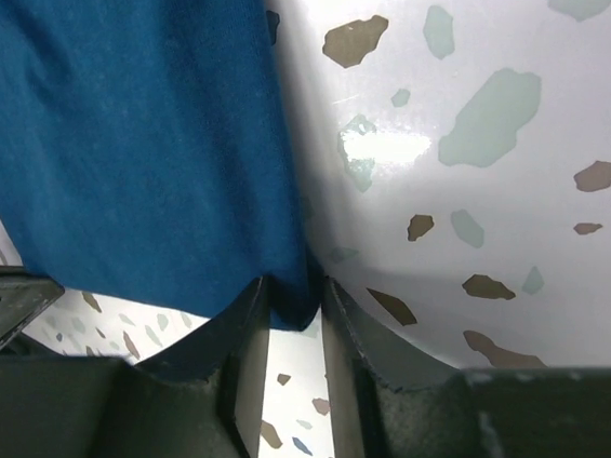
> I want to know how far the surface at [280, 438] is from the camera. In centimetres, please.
It's roughly 21 centimetres from the lens.
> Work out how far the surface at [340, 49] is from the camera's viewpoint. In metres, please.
Its depth is about 0.11 metres.
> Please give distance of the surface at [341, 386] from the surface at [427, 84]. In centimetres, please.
Looks like 7 centimetres.
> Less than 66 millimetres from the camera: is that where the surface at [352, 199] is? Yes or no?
no
